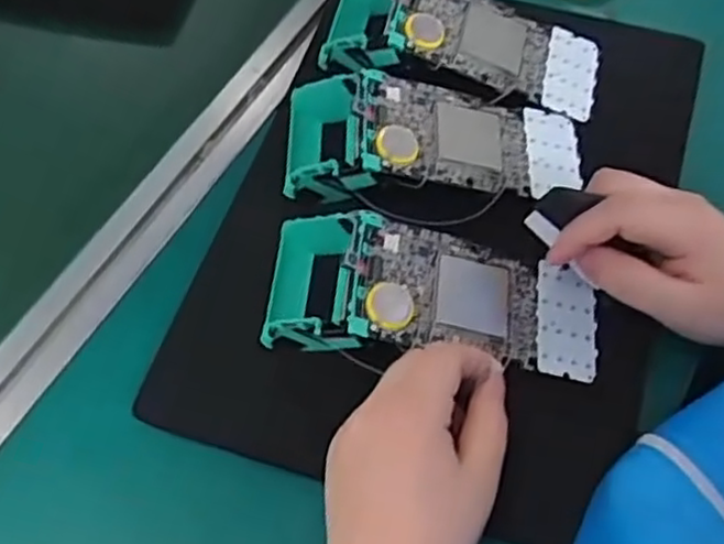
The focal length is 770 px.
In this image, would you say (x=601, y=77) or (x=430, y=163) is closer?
(x=430, y=163)

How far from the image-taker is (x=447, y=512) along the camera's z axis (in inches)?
13.43

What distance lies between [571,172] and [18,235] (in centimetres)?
37.2

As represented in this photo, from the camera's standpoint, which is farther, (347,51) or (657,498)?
(347,51)

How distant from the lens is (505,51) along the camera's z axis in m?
0.481

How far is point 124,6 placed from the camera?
658mm

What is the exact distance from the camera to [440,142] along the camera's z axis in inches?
17.24

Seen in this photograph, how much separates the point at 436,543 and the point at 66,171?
1.200 ft

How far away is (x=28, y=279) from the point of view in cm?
54.6

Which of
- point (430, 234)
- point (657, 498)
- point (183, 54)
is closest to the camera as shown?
point (657, 498)

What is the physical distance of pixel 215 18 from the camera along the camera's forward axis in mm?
546

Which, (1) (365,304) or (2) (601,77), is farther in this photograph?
(2) (601,77)

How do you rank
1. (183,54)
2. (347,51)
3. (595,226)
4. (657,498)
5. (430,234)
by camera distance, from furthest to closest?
(183,54), (347,51), (430,234), (595,226), (657,498)

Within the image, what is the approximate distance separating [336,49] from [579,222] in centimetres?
19.7

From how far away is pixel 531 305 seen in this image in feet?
1.351

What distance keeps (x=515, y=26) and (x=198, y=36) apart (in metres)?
0.217

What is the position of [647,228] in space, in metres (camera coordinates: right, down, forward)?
(0.135, -0.021, 0.366)

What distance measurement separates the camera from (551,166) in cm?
45.6

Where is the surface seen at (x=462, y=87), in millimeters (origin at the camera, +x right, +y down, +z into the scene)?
(60, -110, 464)

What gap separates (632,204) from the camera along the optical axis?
368mm

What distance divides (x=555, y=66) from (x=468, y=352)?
0.705 feet

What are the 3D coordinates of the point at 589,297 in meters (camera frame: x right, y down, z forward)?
(0.123, 0.014, 0.420)

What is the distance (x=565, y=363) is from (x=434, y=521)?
11.5 cm
